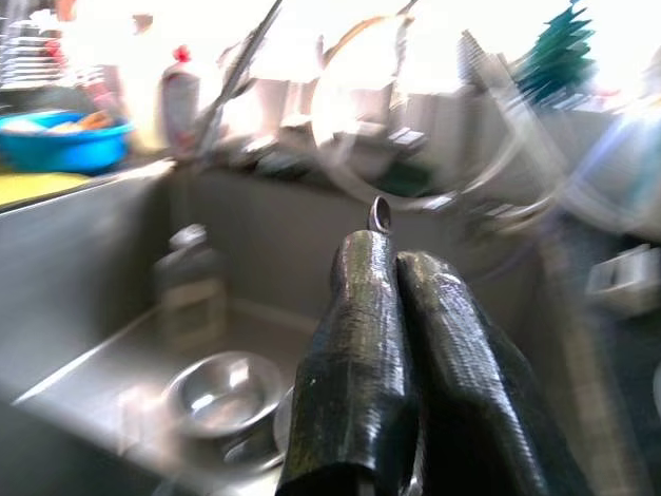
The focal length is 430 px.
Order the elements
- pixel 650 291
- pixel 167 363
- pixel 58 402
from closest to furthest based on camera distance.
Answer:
pixel 650 291, pixel 58 402, pixel 167 363

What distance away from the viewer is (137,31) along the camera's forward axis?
0.63 metres

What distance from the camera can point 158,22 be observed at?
61.2 cm

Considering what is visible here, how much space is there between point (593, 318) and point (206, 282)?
45.7 centimetres

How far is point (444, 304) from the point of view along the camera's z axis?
68 millimetres

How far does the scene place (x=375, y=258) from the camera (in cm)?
8.0

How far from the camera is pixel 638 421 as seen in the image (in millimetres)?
217

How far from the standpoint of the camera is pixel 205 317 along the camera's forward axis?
1.975 ft

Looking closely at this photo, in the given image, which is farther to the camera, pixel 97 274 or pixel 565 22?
pixel 97 274

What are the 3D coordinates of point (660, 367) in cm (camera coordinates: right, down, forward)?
(20.1, 7.3, 25.6)

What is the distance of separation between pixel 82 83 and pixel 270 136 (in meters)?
0.34

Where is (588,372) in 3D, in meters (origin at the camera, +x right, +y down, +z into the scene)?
(0.157, 0.075, 0.254)

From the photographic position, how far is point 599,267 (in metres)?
0.37

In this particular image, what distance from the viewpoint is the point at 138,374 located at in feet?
1.81

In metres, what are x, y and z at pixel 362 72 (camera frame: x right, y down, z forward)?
(0.041, -0.223, 0.529)

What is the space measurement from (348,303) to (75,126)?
672mm

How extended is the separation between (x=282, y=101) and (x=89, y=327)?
0.41 m

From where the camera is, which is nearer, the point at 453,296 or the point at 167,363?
the point at 453,296

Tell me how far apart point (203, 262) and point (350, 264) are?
52.4 centimetres

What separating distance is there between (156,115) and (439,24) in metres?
0.43

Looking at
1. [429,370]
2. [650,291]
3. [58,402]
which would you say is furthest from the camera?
[58,402]

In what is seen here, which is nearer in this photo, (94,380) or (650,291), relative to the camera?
(650,291)

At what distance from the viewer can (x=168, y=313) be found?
0.59 metres
